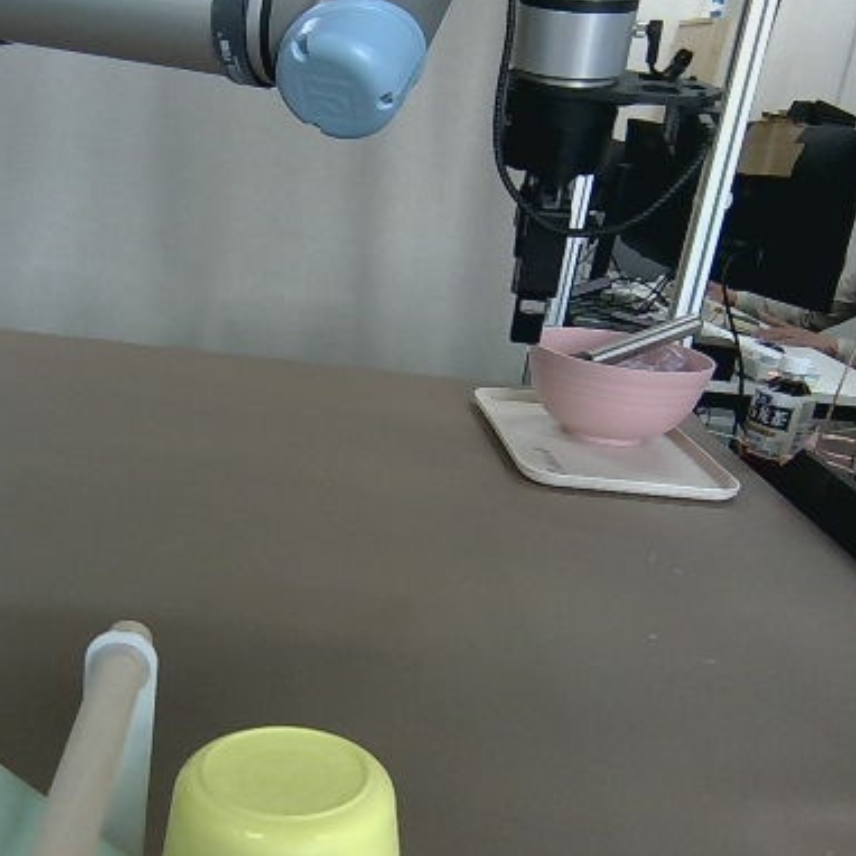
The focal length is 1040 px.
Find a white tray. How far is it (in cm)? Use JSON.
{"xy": [668, 464], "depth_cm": 107.0}
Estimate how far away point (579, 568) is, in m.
0.811
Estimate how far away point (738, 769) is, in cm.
57.6
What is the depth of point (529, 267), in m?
0.716
